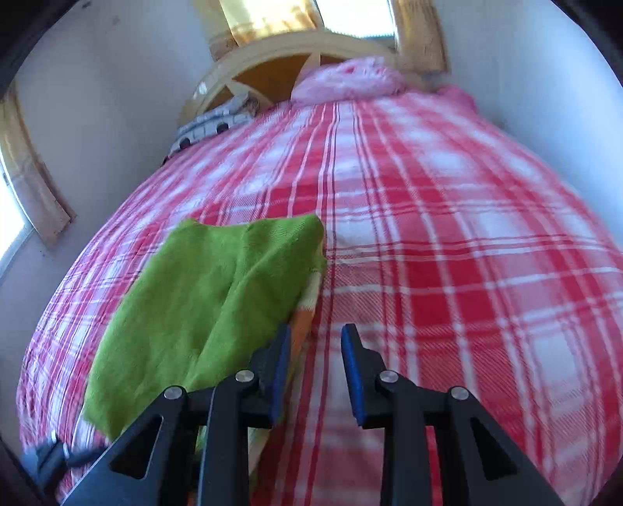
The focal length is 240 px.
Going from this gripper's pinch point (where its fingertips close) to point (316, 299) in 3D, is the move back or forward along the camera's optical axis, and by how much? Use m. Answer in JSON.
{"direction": "forward", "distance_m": 0.043}

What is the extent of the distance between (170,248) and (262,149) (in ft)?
1.27

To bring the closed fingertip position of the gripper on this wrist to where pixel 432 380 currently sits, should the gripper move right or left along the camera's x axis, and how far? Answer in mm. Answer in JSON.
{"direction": "right", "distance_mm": 66}

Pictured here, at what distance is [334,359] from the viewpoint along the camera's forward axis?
14.0 centimetres

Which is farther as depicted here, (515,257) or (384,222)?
(384,222)

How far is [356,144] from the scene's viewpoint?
0.39 metres

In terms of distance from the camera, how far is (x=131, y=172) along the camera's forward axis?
4.703 feet

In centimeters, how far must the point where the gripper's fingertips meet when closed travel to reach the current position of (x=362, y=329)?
3.6

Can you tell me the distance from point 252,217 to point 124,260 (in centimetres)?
26.4

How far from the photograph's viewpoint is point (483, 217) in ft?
0.62

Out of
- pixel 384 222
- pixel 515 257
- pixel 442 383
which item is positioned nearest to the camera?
pixel 442 383

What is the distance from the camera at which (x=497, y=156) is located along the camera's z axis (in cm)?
27.4

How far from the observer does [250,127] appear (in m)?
0.90

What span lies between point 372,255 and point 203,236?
0.623 feet

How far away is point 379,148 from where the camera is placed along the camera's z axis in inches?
14.04

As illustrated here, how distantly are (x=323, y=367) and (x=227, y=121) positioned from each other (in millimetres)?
1401

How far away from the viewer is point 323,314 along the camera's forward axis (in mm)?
164

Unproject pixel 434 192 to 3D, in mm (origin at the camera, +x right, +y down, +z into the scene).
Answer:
(135, -87, 233)

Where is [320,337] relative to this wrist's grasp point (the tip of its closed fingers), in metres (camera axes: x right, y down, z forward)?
(0.004, 0.008, 0.023)

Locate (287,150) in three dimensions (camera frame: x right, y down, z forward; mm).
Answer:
(-54, -251, 456)

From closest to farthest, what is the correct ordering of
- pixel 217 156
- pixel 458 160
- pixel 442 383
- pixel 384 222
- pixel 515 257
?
pixel 442 383 < pixel 515 257 < pixel 384 222 < pixel 458 160 < pixel 217 156

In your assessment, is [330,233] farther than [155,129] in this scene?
No

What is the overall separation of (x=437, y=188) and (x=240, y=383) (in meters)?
0.27

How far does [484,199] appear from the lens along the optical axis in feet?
0.68

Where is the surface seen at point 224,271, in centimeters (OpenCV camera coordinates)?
(-8.0, 0.1, 20.8)

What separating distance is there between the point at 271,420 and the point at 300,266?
5.18 inches

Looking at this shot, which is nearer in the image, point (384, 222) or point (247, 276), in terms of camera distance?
point (247, 276)
